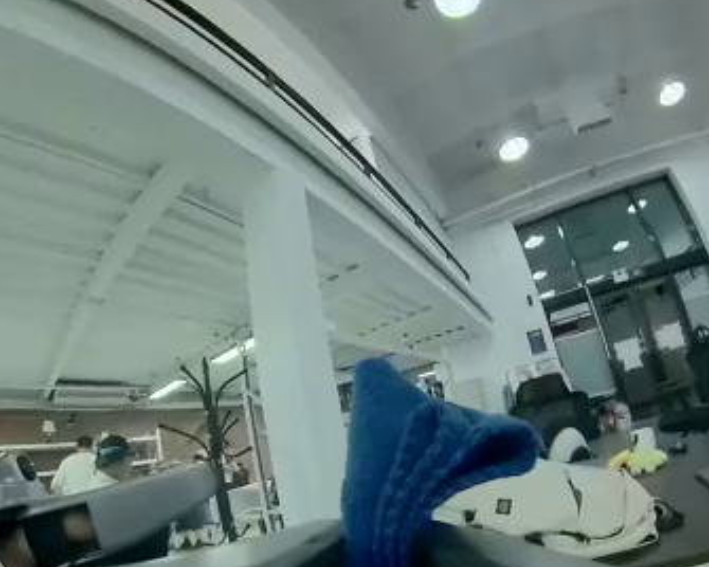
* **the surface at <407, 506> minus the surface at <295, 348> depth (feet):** -3.7
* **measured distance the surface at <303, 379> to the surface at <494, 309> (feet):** 18.7
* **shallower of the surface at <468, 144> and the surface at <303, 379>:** surface at <303, 379>
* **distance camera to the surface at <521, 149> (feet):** 16.7
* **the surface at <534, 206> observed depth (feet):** 19.8
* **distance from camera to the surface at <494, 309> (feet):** 19.8
